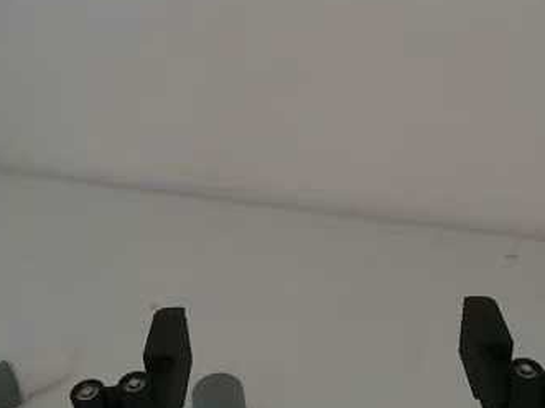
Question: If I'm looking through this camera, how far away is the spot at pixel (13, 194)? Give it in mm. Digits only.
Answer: 606

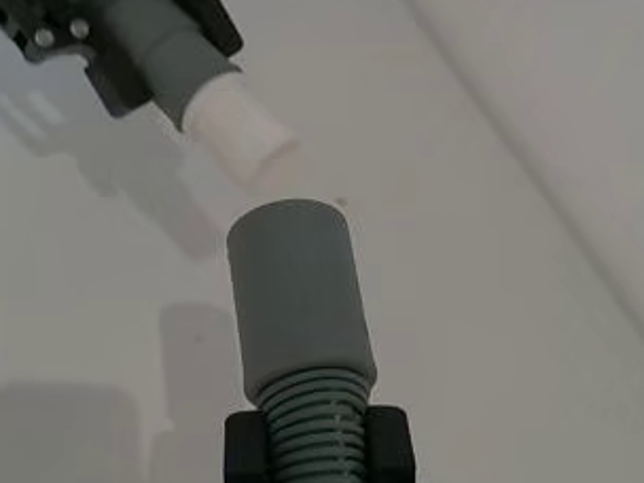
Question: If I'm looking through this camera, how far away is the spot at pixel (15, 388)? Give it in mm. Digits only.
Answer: 255

